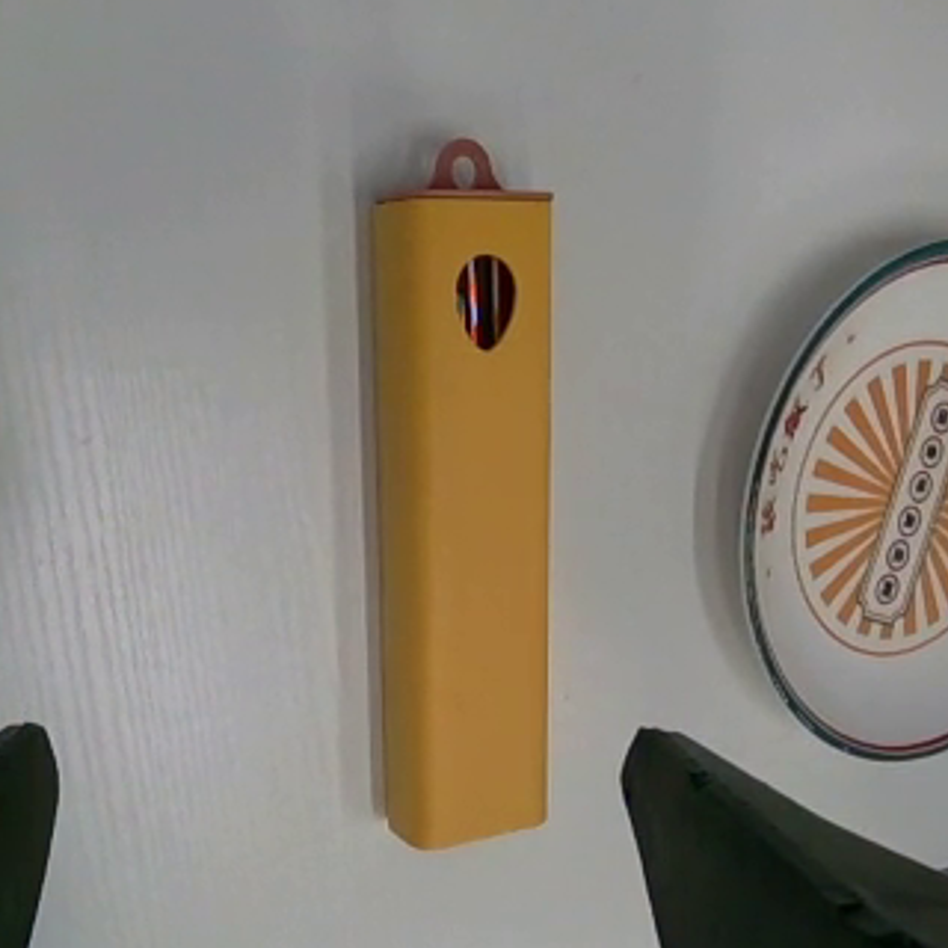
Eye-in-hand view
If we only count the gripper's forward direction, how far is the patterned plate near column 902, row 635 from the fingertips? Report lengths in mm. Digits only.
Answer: 212
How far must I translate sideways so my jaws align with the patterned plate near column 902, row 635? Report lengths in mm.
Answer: right: 220
